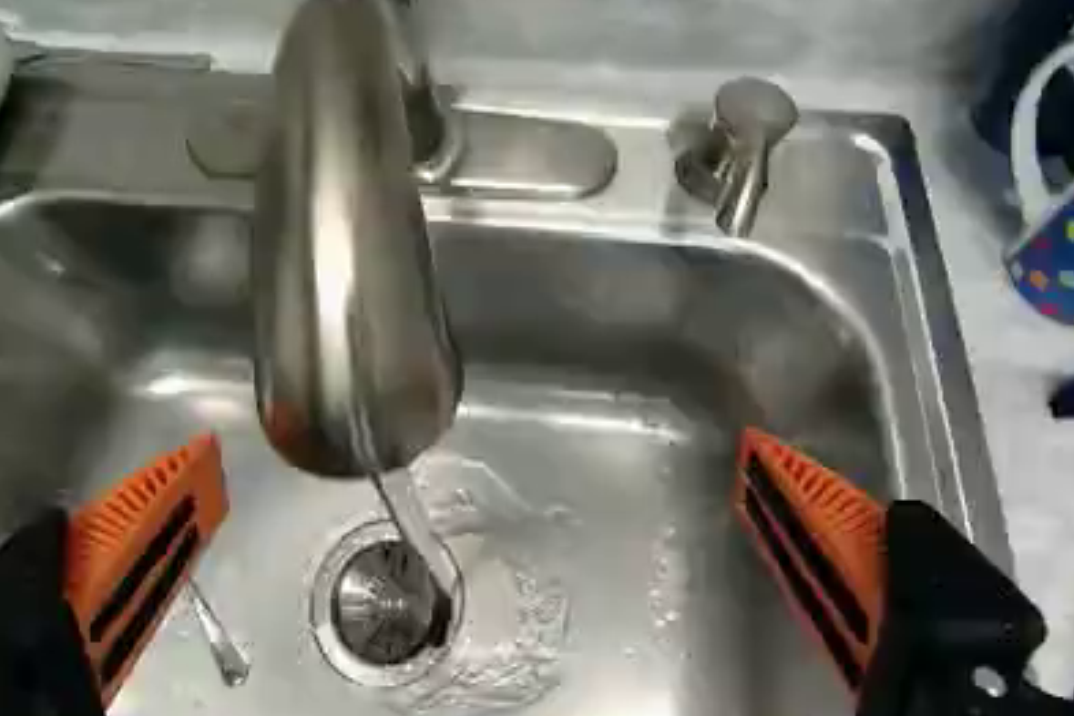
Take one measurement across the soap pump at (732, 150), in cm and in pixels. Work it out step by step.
True size ≈ 7.3 cm
Edge pixels: (710, 204), (761, 80)
Size in the image = √((761 - 710)² + (204 - 80)²) = 134 px
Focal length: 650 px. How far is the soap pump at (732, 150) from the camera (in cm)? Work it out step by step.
Depth = focal length × true size / size in the image = 650 × 7.3 / 134 = 35.4 cm
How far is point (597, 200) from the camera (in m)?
0.392
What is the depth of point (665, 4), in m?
0.387
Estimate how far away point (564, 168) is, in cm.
39.9
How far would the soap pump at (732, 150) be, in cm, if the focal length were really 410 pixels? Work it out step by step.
Depth = focal length × true size / size in the image = 410 × 7.3 / 134 = 22.3 cm
